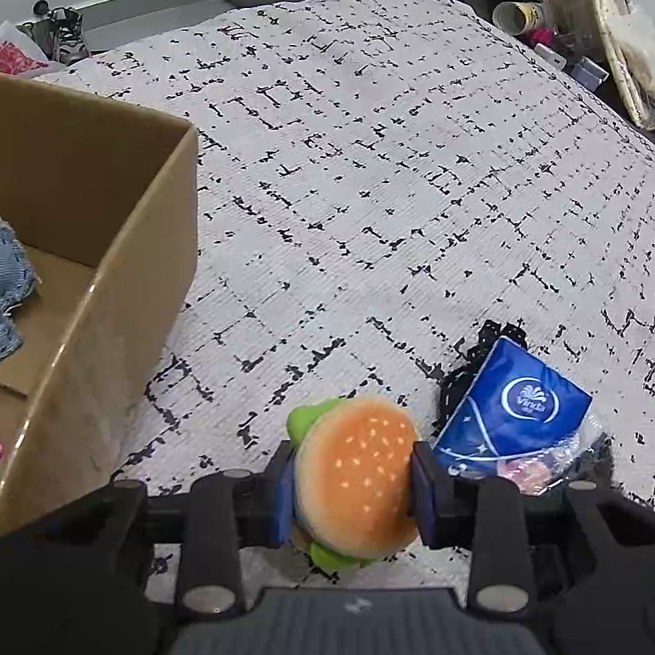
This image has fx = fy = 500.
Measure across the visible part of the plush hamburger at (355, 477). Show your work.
True span ~ 4.8 cm
Opposite edges: (349, 397), (363, 565)
Apparent span = sqrt((363 - 349)**2 + (565 - 397)**2) = 169 px
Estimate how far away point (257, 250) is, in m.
0.243
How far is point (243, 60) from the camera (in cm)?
32.5
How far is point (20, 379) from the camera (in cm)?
16.3
